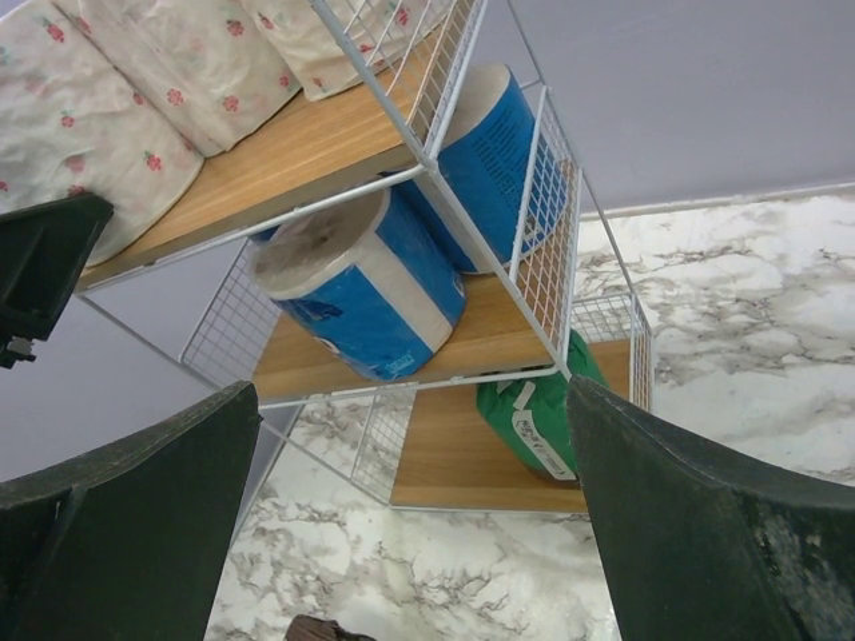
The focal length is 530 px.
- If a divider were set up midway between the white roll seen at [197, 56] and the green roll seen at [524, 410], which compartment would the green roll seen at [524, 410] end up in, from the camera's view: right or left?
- right
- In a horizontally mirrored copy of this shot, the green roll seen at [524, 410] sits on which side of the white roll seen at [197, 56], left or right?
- left
